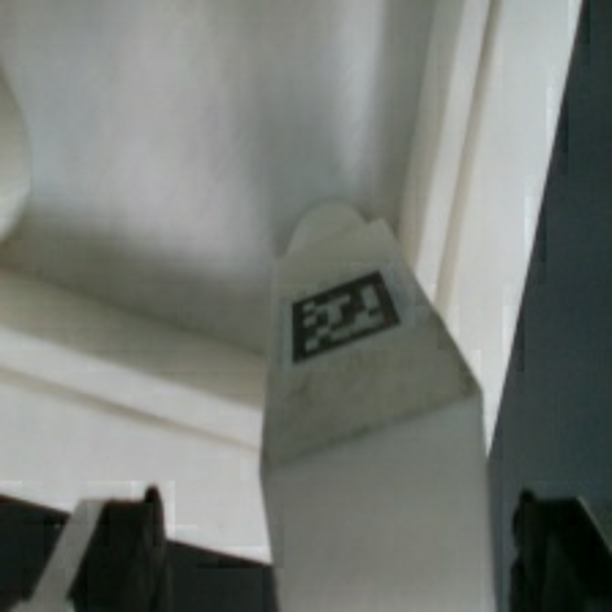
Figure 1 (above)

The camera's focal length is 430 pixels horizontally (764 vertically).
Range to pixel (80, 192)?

13.5 cm or so.

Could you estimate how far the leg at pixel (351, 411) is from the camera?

Roughly 6.1 cm.

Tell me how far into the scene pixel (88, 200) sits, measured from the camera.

About 13.6 cm.

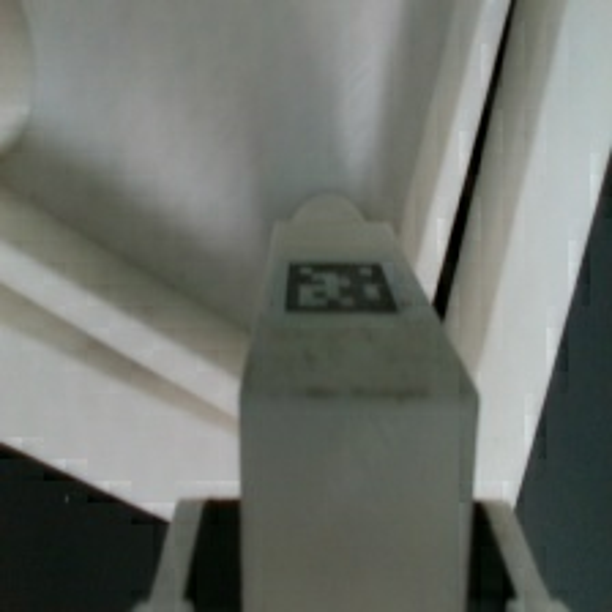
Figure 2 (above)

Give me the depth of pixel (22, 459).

About 15.3 cm.

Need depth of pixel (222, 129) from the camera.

That's 13.6 cm.

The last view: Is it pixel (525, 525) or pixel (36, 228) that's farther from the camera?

Looks like pixel (525, 525).

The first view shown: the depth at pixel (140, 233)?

It's 13.8 cm away.

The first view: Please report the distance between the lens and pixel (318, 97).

13.4 cm from the camera.

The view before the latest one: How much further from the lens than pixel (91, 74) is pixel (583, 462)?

Pixel (583, 462) is 3.5 cm farther back.

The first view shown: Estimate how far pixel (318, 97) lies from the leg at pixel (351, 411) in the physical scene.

It's about 8.6 cm.

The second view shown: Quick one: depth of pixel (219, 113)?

13.5 cm or so.

